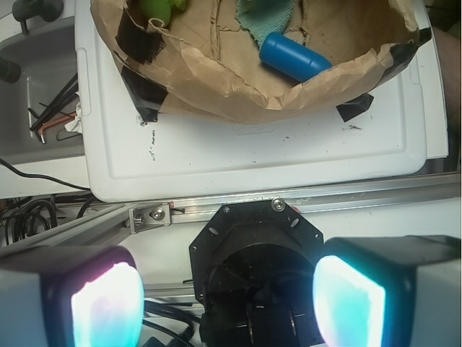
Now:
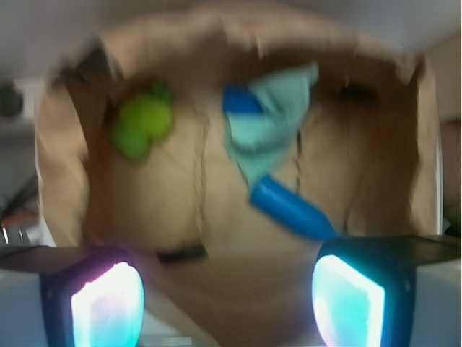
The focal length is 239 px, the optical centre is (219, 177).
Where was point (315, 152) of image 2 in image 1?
[317, 18]
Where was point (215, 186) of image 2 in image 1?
[226, 50]
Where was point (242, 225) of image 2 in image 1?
[250, 84]
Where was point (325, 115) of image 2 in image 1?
out of view
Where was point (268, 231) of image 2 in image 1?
[273, 91]
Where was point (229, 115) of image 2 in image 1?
out of view
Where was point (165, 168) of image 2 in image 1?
[183, 33]
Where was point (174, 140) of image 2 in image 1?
[191, 9]
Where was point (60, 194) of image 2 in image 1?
out of view
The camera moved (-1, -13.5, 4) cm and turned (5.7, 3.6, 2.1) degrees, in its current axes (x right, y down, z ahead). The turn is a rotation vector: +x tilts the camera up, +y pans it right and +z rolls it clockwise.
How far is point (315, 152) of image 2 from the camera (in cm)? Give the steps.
Same point in image 1: (317, 18)
Lens distortion: too large to triangulate
Depth by eye ≈ 25.1 cm
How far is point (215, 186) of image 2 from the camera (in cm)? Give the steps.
Same point in image 1: (226, 50)
Lens distortion: small
Corrected for the turn = (226, 50) rotated by (-5.7, -3.6, -2.1) degrees = (207, 79)
Parallax in y = 79 − 186 = -107 px
Pixels from centre = 79 − 177 = -98 px
Depth = (focal length × move down − pixels from centre × move ahead) ÷ parallax = (239 × (-13.5) − (-98) × 4) ÷ (-107) = (-3226.5 − (-392)) ÷ (-107) = -2834.5 ÷ (-107) = 26.5 cm
